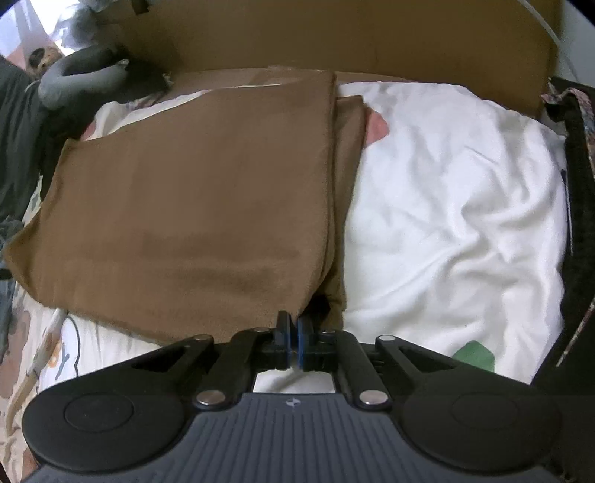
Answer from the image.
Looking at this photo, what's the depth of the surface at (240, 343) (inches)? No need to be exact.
3 inches.
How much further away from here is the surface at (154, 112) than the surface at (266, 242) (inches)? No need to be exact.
8 inches.
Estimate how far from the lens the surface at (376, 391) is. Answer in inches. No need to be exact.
2 inches.
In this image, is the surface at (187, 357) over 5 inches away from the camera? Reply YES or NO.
NO.
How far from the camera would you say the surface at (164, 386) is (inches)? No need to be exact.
2 inches.
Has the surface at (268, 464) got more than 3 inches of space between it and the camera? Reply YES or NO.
NO.
